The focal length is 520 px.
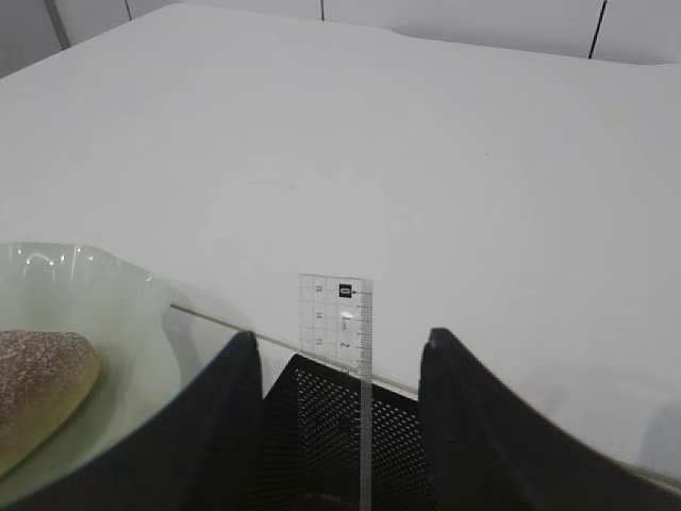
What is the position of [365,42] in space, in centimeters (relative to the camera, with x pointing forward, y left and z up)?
(78.3, -3.4, 28.8)

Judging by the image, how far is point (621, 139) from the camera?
1.743 feet

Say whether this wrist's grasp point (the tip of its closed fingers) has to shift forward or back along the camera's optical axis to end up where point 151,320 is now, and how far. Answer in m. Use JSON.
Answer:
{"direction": "forward", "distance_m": 0.176}

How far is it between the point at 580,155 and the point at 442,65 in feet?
0.860

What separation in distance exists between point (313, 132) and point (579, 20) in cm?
43.0

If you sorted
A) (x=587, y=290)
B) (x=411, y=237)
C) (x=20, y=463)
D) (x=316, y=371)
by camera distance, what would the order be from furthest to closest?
(x=411, y=237)
(x=587, y=290)
(x=20, y=463)
(x=316, y=371)

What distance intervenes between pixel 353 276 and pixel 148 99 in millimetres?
412

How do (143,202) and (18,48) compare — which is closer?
(143,202)

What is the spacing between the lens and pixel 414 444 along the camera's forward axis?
0.647ft

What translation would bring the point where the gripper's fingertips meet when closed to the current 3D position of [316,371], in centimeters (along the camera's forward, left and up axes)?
(7.9, 0.9, -2.7)

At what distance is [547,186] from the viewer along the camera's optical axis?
47.2cm

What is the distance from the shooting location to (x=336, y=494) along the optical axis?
0.248m

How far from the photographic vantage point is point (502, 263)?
0.394m

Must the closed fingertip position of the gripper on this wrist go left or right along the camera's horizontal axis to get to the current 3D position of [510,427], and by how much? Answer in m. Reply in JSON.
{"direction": "right", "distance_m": 0.026}

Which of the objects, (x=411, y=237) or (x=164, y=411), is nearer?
(x=164, y=411)

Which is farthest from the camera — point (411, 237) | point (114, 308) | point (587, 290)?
point (411, 237)

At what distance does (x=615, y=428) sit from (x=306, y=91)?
502mm

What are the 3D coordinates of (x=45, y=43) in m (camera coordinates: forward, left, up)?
(1.129, 0.638, 0.412)

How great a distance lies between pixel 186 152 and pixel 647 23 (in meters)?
0.614

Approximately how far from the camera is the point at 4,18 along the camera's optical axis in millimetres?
1044

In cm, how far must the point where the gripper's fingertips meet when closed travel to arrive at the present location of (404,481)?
12.7

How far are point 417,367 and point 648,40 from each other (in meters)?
0.628

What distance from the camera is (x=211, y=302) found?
0.372m

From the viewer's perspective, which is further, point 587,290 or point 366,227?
point 366,227

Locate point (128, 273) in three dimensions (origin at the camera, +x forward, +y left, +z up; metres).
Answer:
(0.323, 0.132, -0.023)

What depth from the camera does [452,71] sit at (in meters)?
0.684

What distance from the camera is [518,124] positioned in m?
0.567
